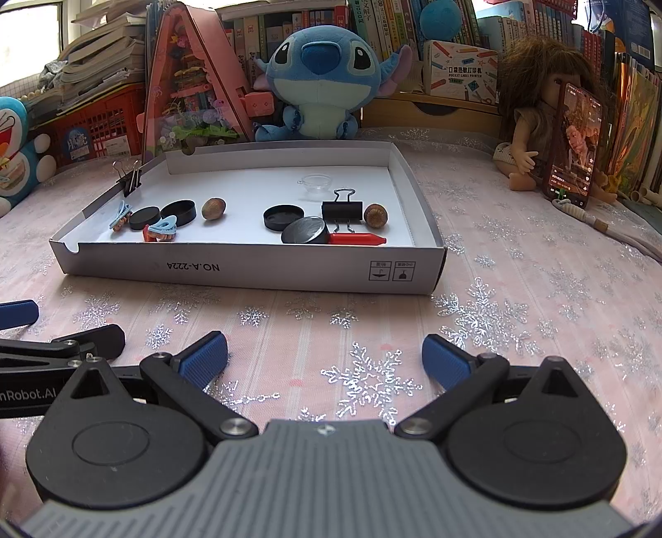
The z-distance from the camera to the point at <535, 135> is 33.2 centimetres.
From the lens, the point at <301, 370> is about 14.4 centimetres away.
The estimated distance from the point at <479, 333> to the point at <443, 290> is 3.9 centimetres.
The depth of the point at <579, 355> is 13.7 centimetres.
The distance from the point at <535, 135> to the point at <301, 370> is 42.5 centimetres.
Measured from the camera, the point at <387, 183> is 31.7 centimetres away.
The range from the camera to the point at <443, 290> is 18.8 centimetres.
